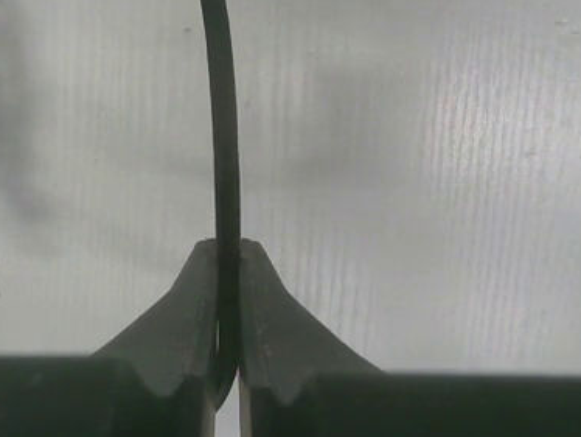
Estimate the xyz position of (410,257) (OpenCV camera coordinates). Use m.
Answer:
(0.048, 0.015, 0.251)

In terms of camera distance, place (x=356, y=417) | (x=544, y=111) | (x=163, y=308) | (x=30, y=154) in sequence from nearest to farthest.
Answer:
(x=356, y=417)
(x=163, y=308)
(x=544, y=111)
(x=30, y=154)

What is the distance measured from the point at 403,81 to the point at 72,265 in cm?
16.3

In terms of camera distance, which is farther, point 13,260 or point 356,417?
point 13,260

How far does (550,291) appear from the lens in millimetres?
249

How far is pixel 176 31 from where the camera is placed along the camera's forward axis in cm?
23.9

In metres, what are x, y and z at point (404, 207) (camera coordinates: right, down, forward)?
(0.045, -0.005, 0.247)

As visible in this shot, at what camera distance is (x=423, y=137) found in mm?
240

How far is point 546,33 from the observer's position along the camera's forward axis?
22.7 cm

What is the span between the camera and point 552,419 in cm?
3.3

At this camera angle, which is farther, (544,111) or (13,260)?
(13,260)

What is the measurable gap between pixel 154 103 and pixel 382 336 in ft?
0.447

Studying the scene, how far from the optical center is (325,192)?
0.248m

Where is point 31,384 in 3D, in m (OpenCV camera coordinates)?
(-0.014, 0.009, 0.032)

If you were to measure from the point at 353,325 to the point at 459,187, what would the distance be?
7.2cm

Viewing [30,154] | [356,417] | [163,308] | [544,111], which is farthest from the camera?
[30,154]

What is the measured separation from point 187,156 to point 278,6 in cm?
7.0

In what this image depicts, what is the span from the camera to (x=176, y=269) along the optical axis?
10.34 inches

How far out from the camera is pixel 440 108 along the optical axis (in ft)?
0.775

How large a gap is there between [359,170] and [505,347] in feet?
0.307

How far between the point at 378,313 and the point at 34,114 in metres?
0.170

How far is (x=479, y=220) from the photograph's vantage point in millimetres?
245

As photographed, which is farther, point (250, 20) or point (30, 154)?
point (30, 154)
